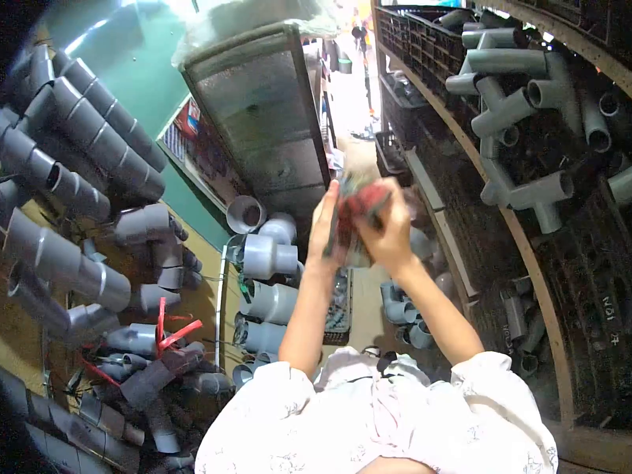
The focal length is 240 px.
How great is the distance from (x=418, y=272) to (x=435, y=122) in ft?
1.90

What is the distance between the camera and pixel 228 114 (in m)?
0.71

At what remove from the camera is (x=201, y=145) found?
78.6 centimetres

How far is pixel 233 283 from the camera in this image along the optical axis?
82.2 cm

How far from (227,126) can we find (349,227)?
27.68 inches

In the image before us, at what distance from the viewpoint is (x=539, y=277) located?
0.24m

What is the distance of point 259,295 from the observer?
2.442 ft

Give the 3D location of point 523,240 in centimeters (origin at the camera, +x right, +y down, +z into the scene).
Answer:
(31.4, 0.6, 27.1)

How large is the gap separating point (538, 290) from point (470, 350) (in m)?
0.14

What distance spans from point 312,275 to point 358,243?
76 mm

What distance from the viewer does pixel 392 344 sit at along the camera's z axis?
1120 mm

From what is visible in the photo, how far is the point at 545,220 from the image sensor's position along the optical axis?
19.6cm

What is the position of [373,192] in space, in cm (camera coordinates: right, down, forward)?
(6.2, -4.8, 25.5)

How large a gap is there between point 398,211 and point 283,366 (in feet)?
0.83

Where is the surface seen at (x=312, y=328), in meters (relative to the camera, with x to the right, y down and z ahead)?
(-0.008, 0.131, 0.334)

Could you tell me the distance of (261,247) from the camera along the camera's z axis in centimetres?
72.7

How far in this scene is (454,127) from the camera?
41.9 centimetres

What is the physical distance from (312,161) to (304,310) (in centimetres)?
62.2
